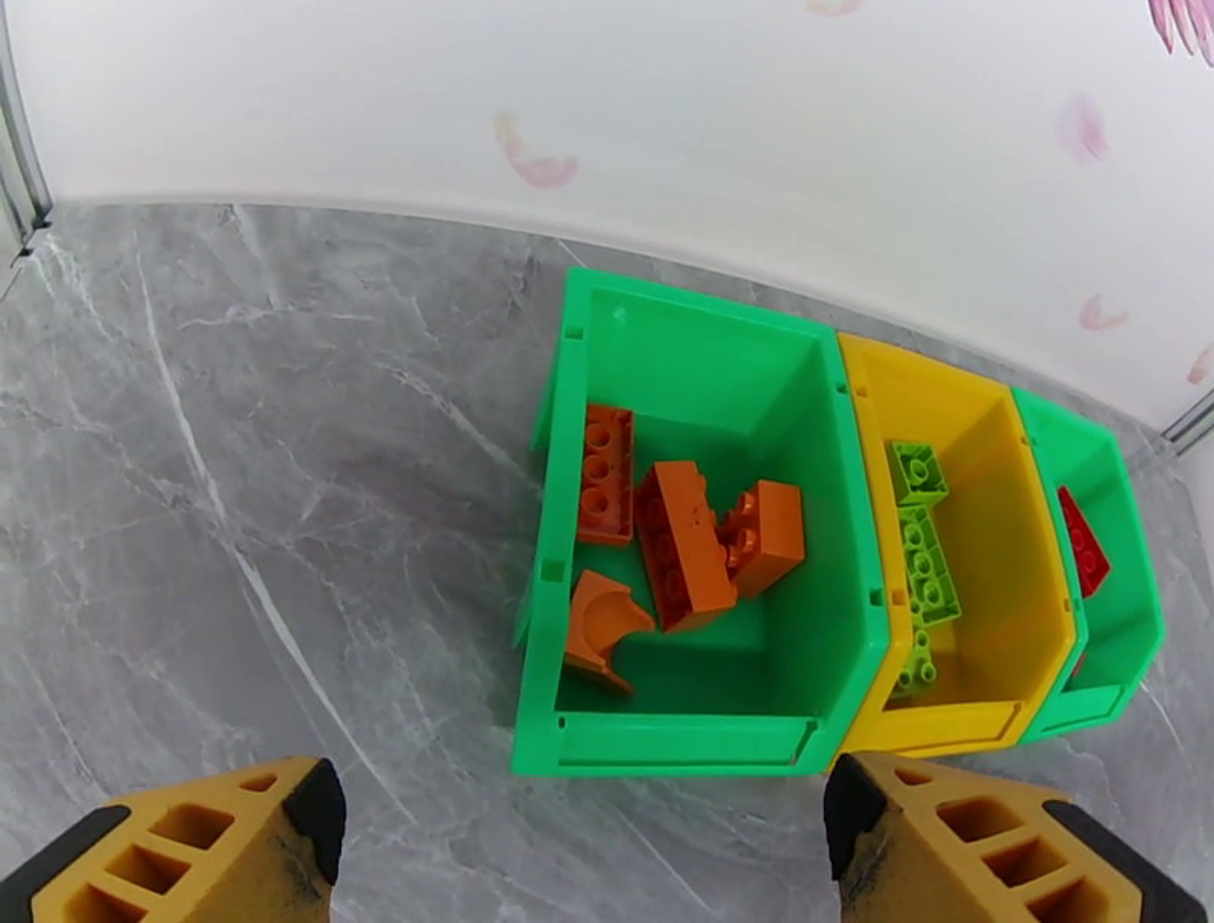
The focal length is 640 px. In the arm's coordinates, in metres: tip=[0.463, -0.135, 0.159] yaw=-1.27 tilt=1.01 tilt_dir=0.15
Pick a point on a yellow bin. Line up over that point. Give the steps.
Yellow bin: at (996, 518)
Spot straight below the gripper: (502, 797)
Error right in the picture ≈ 0.235 m
Error up in the picture ≈ 0.114 m
Picture right, in the arm's axes = (cos(yaw), sin(yaw)) = (cos(-1.27), sin(-1.27)) = (0.296, -0.955)
Picture up, in the arm's axes = (-sin(yaw), cos(yaw)) = (0.955, 0.296)
Move = error right · picture right + error up · picture up = 0.235 · (0.296, -0.955) + 0.114 · (0.955, 0.296) = (0.178, -0.191) m
Target = tip + move = (0.463, -0.135) + (0.178, -0.191) = (0.641, -0.326) m
Length of the move = √(0.178² + (-0.191)²) = 0.261 m
Lined up to begin with (within 0.02 m)? 0.261 ≥ 0.02, so no
